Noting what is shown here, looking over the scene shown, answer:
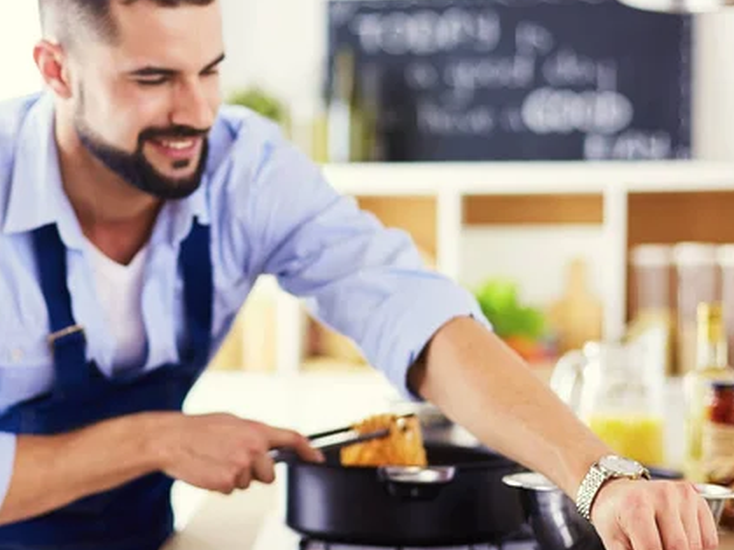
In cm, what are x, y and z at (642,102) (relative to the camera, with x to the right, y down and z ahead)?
(92, -58, 428)

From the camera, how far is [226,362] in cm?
434

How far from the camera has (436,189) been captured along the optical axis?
13.6 ft

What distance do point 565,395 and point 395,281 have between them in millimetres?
578

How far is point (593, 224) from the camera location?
4.34 metres

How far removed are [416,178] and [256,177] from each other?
215cm

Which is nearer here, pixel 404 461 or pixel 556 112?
pixel 404 461

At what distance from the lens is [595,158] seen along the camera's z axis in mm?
4301

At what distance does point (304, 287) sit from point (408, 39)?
8.21 ft

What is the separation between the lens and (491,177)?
410 cm

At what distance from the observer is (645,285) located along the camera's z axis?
4100mm

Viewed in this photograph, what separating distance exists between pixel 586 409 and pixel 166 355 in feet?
2.39

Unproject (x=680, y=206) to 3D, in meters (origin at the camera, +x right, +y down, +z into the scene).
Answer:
(1.04, -0.23, 4.27)

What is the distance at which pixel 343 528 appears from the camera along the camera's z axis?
1677mm

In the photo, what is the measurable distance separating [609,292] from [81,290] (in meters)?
2.49

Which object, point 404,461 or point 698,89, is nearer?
point 404,461

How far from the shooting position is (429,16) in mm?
4385

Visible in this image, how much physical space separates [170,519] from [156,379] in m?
0.28

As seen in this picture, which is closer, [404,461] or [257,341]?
[404,461]

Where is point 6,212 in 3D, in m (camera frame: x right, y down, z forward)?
(-0.52, -0.09, 1.86)

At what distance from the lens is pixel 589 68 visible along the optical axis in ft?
14.1
